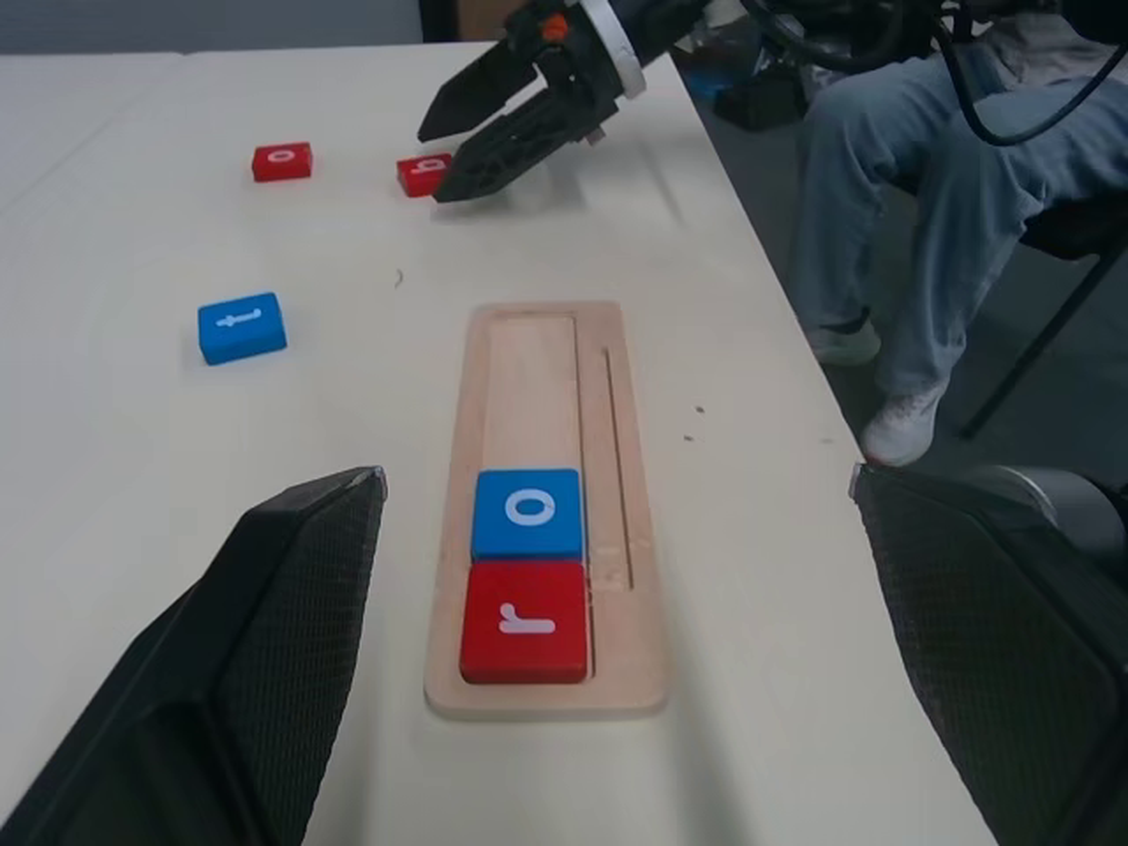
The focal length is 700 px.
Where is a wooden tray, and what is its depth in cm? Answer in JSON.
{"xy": [547, 400], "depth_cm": 24.7}
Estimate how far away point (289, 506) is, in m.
0.081
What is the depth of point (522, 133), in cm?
32.8
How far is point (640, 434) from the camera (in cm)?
23.8
